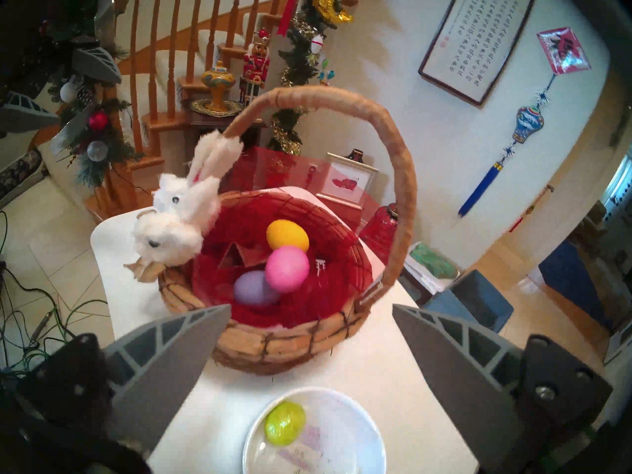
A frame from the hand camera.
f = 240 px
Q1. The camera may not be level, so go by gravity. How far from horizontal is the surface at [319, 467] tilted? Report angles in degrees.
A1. 4

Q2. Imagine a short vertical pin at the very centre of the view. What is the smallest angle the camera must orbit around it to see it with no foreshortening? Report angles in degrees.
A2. 40

